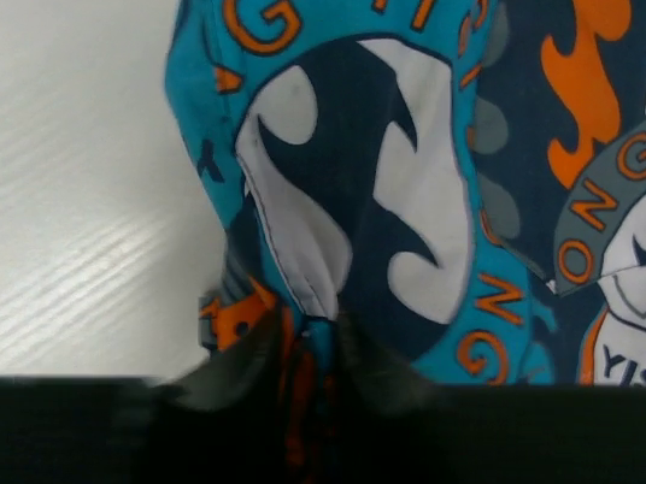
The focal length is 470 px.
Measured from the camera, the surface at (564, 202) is 0.206 m away.
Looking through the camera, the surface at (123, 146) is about 0.192 m away.
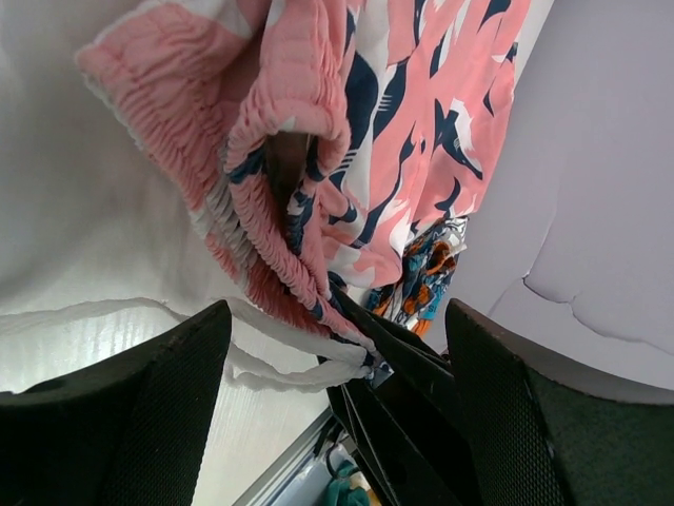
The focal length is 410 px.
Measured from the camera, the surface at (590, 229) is 0.742 m away.
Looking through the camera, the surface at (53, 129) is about 0.107 m away.
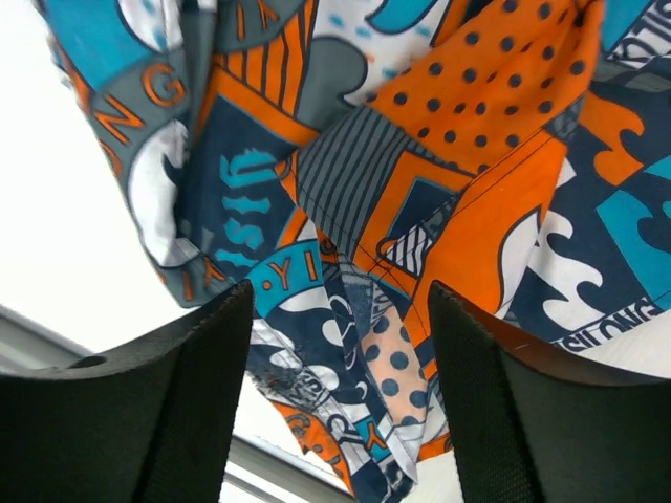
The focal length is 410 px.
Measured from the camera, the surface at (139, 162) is 0.229 m away.
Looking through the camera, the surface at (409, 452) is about 0.280 m away.
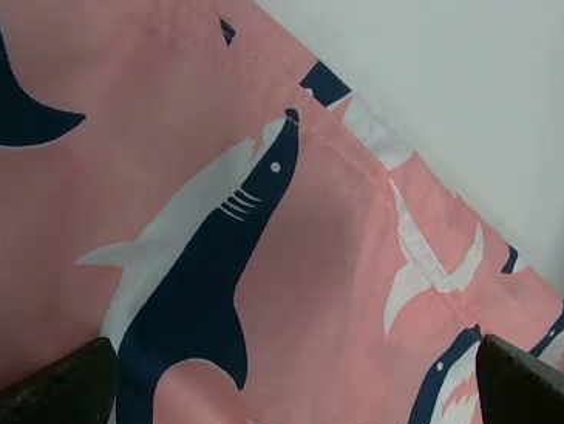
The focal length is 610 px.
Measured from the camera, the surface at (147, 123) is 0.150 m away.
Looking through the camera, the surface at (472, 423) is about 0.260 m away.
